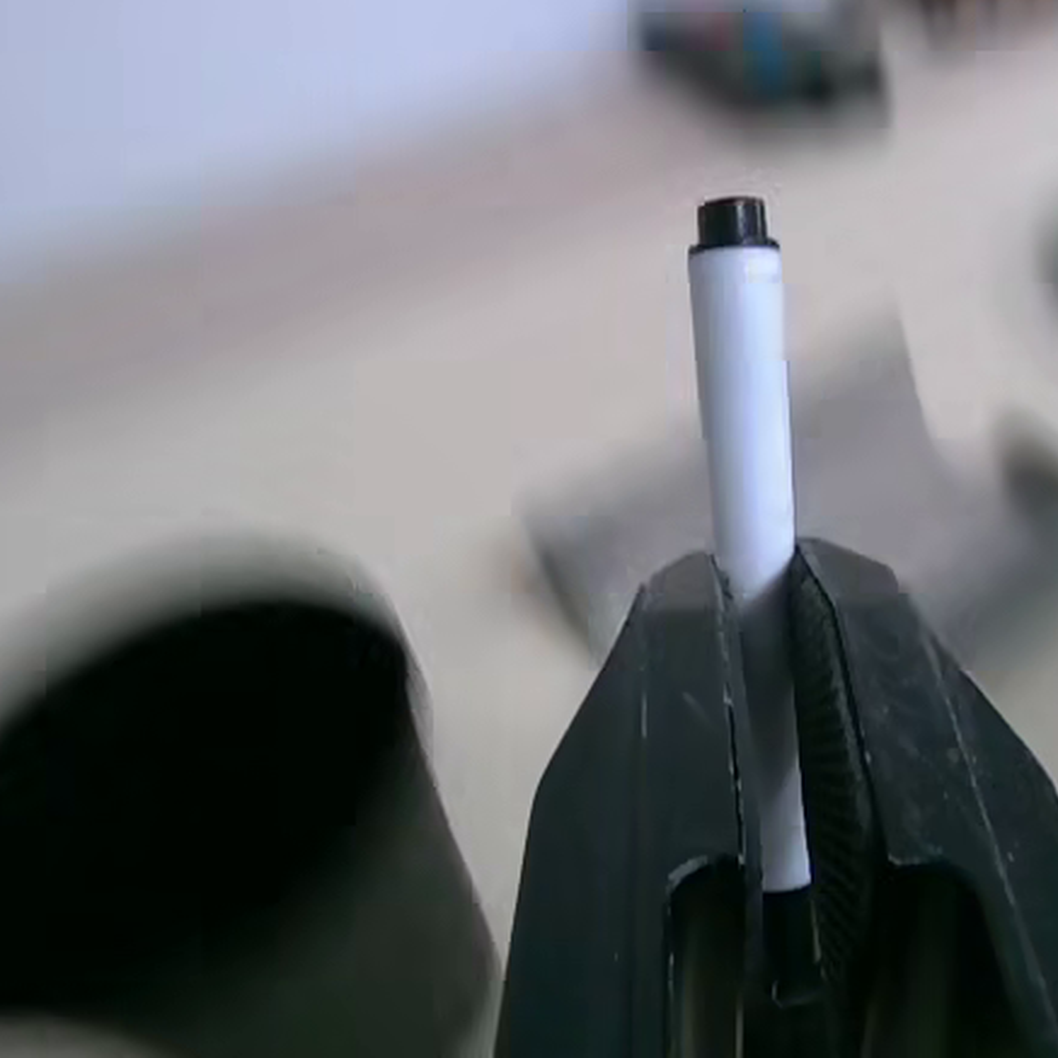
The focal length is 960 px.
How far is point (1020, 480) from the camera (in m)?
0.327
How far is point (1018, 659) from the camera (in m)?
0.280
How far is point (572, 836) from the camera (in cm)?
6.2
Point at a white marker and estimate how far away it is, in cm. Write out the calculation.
Pixel: (742, 403)
Edges: (731, 199), (770, 892)
Span in the image = √((770 - 731)² + (892 - 199)²) = 694 px
Real span ≈ 6.7 cm
Distance from the camera = focal length · real span / span in the image = 960 · 6.7 / 694 = 9.3 cm
